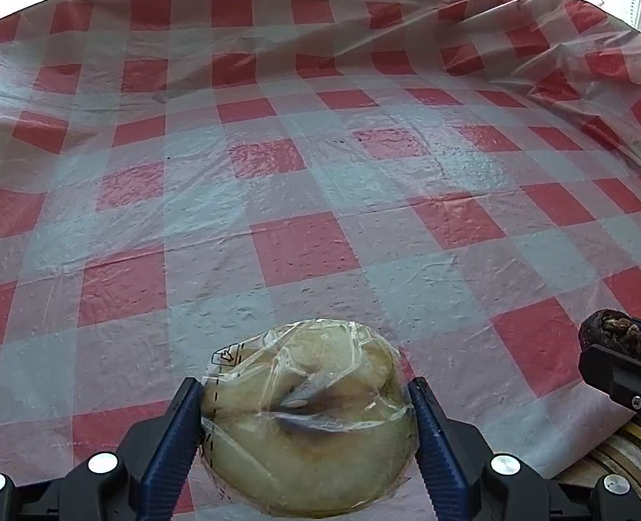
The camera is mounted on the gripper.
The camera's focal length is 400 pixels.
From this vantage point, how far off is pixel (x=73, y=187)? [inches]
I'd say 11.7 in.
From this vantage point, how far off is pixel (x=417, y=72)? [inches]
I'd say 20.4 in.
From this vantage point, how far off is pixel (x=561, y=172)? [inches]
I'd say 13.4 in.
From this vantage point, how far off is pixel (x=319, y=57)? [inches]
I'd say 19.7 in.
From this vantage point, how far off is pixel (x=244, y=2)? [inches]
I'd say 18.6 in.
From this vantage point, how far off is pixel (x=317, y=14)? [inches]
I'd say 19.5 in.
